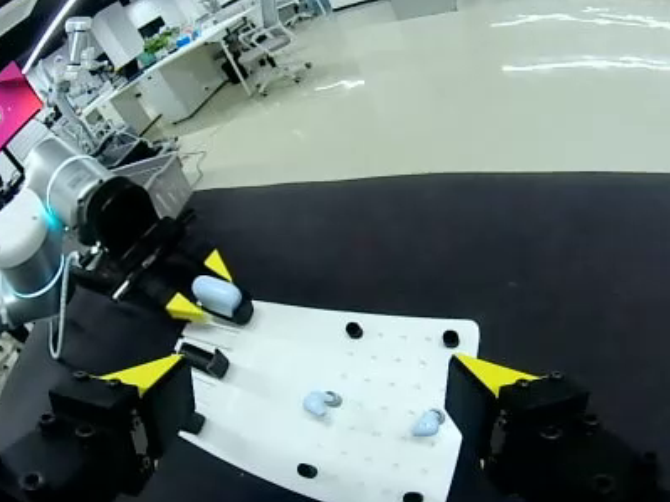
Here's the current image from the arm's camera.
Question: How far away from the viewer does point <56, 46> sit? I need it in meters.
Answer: Maybe 3.883 m.

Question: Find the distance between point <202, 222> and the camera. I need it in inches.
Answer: The camera is 19.8 in from point <202, 222>.

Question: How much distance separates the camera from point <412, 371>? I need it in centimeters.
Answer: 25.3 cm from the camera.

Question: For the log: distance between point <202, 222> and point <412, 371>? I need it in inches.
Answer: Straight line: 15.0 in.

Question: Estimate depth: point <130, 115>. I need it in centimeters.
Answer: Roughly 368.7 cm from the viewpoint.

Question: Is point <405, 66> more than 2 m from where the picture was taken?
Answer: yes

